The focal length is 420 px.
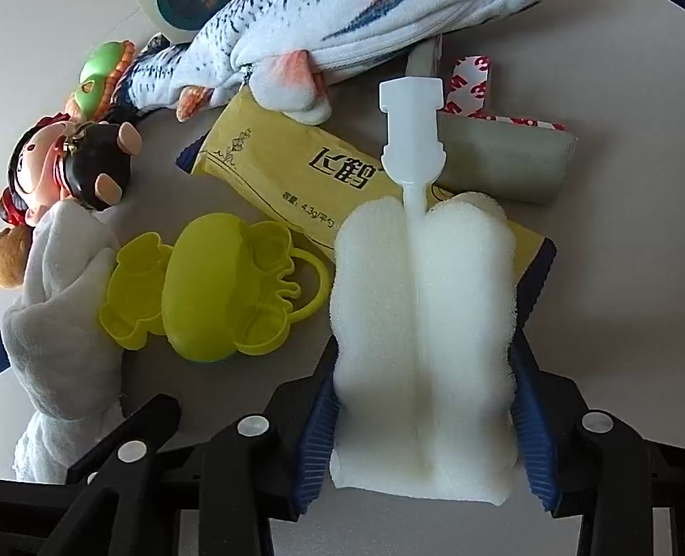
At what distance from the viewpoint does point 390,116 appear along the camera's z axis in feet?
0.350

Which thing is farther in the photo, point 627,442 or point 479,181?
point 479,181

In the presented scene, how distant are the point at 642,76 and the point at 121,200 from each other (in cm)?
26.2

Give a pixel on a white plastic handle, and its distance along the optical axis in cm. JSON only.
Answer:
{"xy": [413, 122], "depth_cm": 10.4}

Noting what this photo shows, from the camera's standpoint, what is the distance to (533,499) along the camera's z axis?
104mm

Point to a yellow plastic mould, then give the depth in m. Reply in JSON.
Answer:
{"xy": [220, 286], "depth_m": 0.126}

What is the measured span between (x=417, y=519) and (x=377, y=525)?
1.3cm

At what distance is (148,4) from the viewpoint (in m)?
0.185

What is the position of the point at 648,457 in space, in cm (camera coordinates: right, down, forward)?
(5.3, 3.5, 5.6)

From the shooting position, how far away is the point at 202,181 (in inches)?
7.19

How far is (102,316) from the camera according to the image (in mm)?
131

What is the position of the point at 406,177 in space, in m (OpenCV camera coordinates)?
(0.016, -0.026, 0.105)

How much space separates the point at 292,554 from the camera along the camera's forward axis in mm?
119

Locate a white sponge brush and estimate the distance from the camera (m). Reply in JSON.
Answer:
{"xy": [384, 300], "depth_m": 0.098}

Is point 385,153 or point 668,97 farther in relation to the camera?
point 668,97

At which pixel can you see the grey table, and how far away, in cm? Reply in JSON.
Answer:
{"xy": [665, 204], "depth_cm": 11.8}

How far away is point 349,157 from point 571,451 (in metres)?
0.116

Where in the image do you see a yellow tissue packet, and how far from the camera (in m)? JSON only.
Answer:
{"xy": [281, 163], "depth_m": 0.145}

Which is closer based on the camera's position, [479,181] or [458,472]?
[458,472]

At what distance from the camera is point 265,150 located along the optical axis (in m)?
0.147

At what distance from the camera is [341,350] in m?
0.101

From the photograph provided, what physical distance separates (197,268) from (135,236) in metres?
0.079
